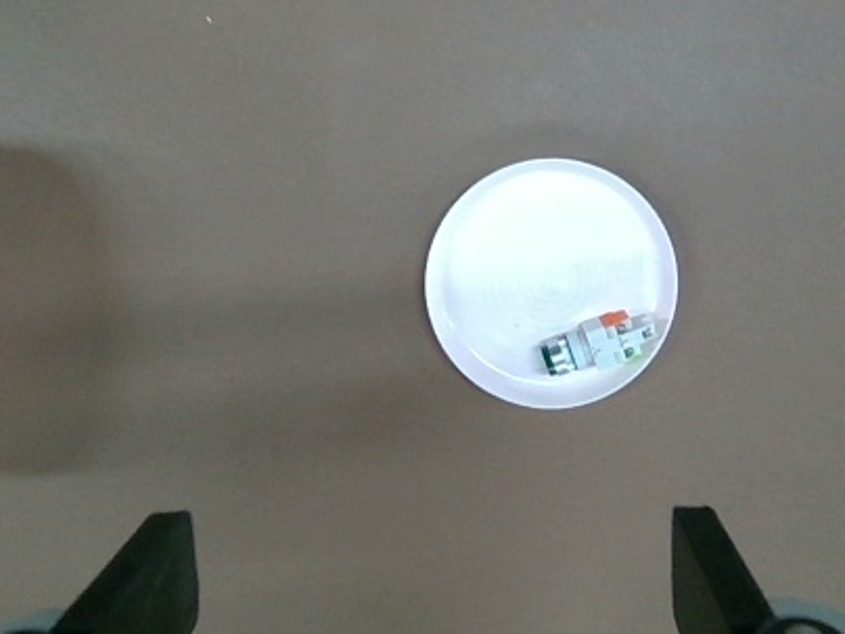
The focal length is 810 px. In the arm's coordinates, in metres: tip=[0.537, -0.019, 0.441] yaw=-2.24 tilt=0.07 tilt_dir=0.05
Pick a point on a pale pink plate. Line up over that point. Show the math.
Pale pink plate: pixel (526, 247)
Spot straight below the gripper: (494, 269)
Offset right in the image ≈ 0.024 m
Offset up in the image ≈ 0.016 m
Image right, in the arm's axes = (cos(yaw), sin(yaw)) = (cos(-2.24), sin(-2.24)) = (-0.620, -0.784)
Image up, in the arm's axes = (-sin(yaw), cos(yaw)) = (0.784, -0.620)
Move = offset right × image right + offset up × image up = 0.024 × (-0.620, -0.784) + 0.016 × (0.784, -0.620) = (-0.002, -0.029) m
Target = tip + move = (0.537, -0.019) + (-0.002, -0.029) = (0.535, -0.048) m
Distance to move = √((-0.002)² + (-0.029)²) = 0.029 m
Lined up to begin with (within 0.02 m)? 0.029 ≥ 0.02, so no
